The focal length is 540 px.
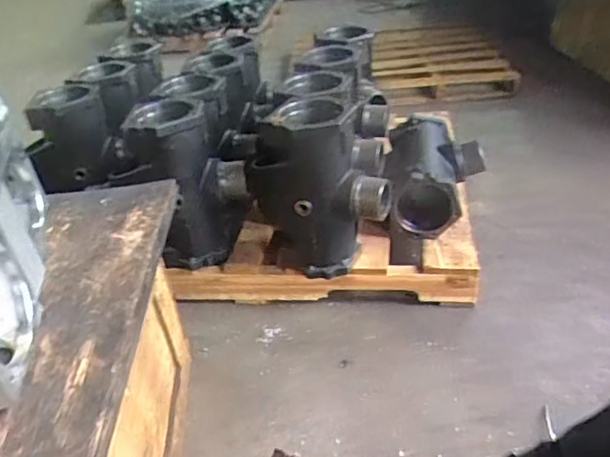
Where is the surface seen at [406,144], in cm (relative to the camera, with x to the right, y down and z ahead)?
(27.9, -22.9, 148.9)

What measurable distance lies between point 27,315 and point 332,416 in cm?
68.7

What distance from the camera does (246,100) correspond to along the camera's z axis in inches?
66.87

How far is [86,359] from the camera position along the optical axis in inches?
26.99

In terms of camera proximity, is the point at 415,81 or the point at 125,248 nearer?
the point at 125,248

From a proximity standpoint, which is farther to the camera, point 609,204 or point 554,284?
point 609,204

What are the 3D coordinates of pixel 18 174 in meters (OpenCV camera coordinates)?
(-0.488, -0.091, 0.927)

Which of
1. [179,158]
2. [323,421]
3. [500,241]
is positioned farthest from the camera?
[500,241]

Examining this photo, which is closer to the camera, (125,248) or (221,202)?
(125,248)

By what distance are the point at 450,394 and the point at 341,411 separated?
0.795 feet

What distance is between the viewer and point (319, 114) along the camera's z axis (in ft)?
3.946

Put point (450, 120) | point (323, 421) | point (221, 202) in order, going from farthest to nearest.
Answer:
point (450, 120) → point (221, 202) → point (323, 421)

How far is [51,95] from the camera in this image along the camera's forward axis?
1.602 meters

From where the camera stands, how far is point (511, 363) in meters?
1.229

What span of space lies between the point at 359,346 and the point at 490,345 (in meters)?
0.310

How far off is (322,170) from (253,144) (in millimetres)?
327

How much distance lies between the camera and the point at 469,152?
1418 mm

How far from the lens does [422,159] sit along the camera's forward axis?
1.438m

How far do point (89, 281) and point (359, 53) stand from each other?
100.7cm

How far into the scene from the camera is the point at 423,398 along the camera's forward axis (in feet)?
3.914

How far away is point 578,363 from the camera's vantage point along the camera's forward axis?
120.3 cm

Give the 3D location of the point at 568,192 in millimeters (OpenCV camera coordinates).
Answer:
(887, -122, 1830)

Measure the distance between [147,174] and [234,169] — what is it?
21.9cm
